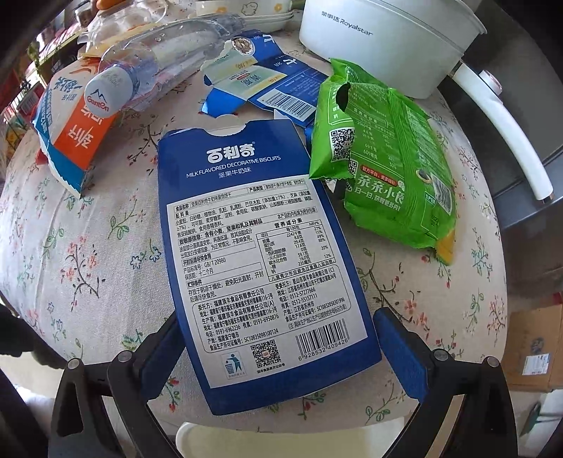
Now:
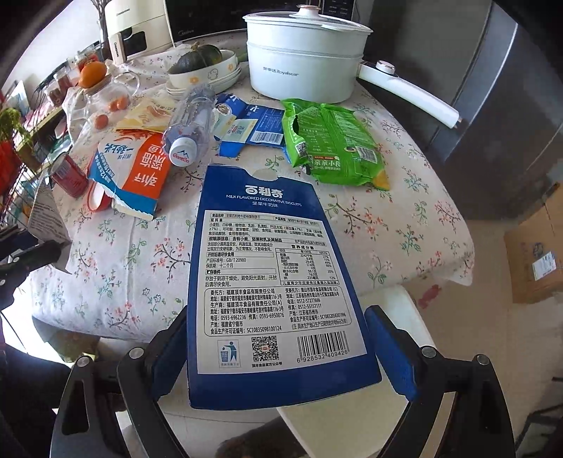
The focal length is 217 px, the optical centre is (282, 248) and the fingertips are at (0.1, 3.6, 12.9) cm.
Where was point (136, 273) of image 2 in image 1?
[47, 274]
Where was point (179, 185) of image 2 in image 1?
[129, 151]
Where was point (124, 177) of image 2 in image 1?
[59, 128]
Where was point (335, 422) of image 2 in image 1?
out of view
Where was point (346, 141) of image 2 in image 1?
[419, 159]
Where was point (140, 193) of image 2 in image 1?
[69, 156]
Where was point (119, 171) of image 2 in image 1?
[57, 118]
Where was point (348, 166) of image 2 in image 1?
[414, 207]
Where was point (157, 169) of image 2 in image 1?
[97, 122]
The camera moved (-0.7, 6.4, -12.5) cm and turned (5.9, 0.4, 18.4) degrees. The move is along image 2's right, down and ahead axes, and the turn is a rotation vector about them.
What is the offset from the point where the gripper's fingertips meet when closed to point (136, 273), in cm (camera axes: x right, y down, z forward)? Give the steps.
In image 1: (47, 274)
Lens distortion: too large to triangulate
Estimated depth ≈ 21.5 cm
Right of the camera ≈ -17.4 cm
Down from the camera ≈ 3.0 cm
From the fingertips = (right, down, depth) - fingertips = (-17.4, 3.0, 21.5) - (0.1, 3.6, 12.9) = (-17.5, -0.6, 8.6) cm
Is that point where the fingertips would close? no
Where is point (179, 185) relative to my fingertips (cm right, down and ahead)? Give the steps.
In image 1: (129, 151)
Lens distortion: too large to triangulate
Estimated depth ≈ 26.5 cm
Right of the camera ≈ -14.2 cm
Down from the camera ≈ -8.6 cm
From the fingertips = (right, down, depth) - fingertips = (-14.2, -8.6, 26.5) - (0.1, 3.6, 12.9) = (-14.3, -12.2, 13.6) cm
Is that point where the fingertips would close? no
